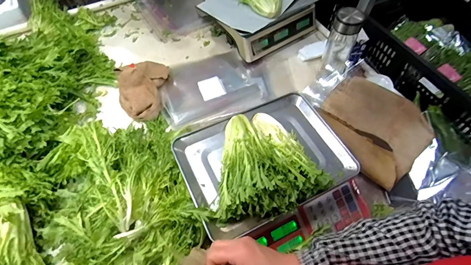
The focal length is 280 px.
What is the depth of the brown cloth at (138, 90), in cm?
77.6
